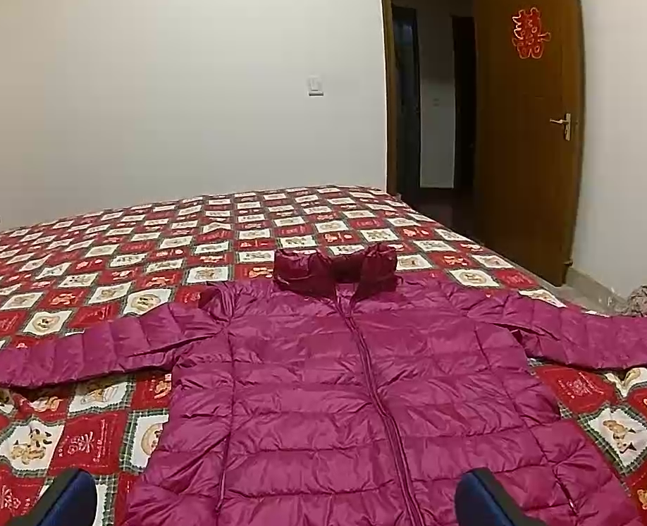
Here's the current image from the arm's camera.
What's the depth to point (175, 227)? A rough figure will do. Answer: The camera is 114 centimetres from point (175, 227).
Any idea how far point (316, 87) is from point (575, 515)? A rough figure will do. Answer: Roughly 242 centimetres in a straight line.
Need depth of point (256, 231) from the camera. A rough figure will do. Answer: About 106 centimetres from the camera.
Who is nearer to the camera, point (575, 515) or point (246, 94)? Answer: That's point (575, 515).
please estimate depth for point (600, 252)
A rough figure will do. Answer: It's 205 centimetres away.
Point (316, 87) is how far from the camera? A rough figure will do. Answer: 236 centimetres or so.
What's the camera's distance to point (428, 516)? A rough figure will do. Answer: Around 27 centimetres.
